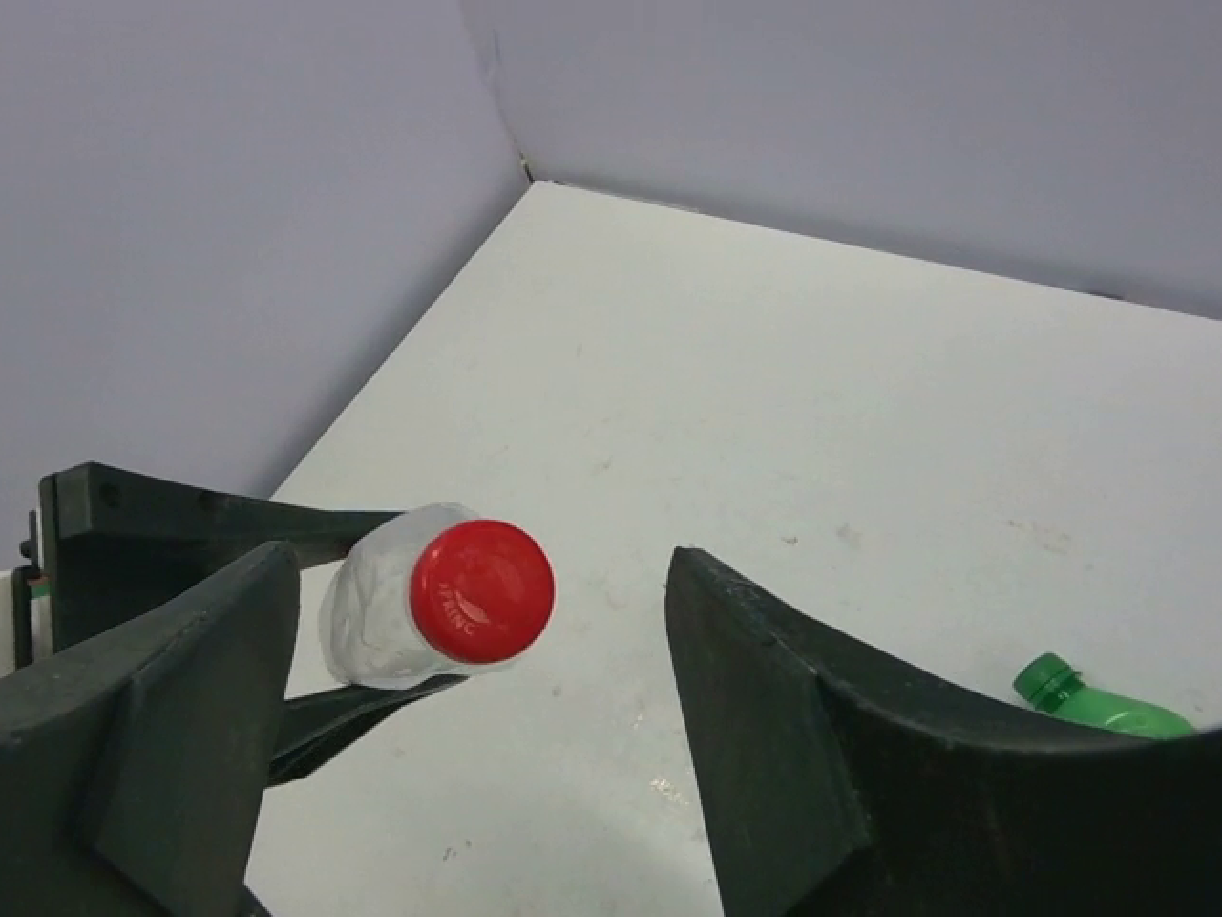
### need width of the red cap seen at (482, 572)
Around 3.0 centimeters, I'd say.

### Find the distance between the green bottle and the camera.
That's 44.7 centimeters.

